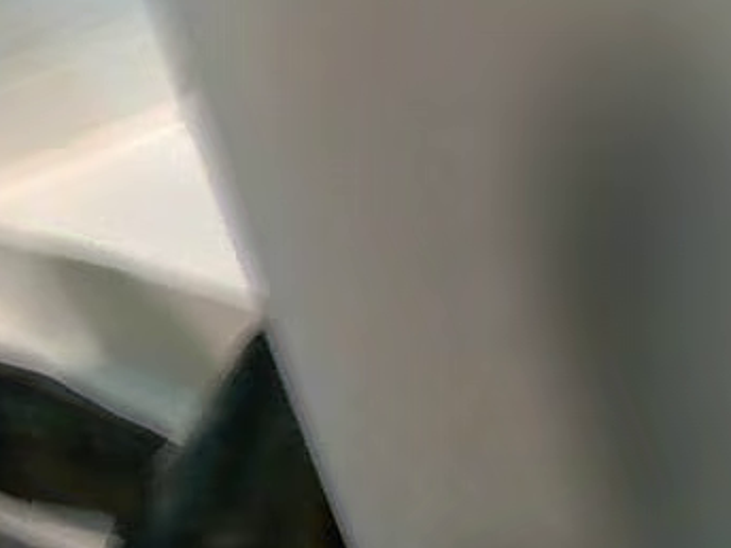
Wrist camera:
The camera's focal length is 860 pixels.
Question: What is the Euclidean distance between the point at column 279, row 387 and the point at column 549, row 120, in meters? Roughly is fine. Format: JSON
Answer: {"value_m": 0.03}

Question: I need the actual distance from the point at column 695, row 113 to the point at column 349, row 481, not the on-screen one. Measure in meters. Roughly is fine. Format: JSON
Answer: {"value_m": 0.04}

Question: how far away is the point at column 279, row 387 from the camera in this shot
Measure in meters. Roughly is fine. Format: JSON
Answer: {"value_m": 0.06}

Question: Q: distance between the point at column 702, row 153 and the point at column 598, row 219, in meters? Roughly is fine. Format: JSON
Answer: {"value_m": 0.01}

Question: How far from the camera would you say the point at column 702, row 153 is, in meters? Roughly is fine. Format: JSON
Answer: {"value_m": 0.06}

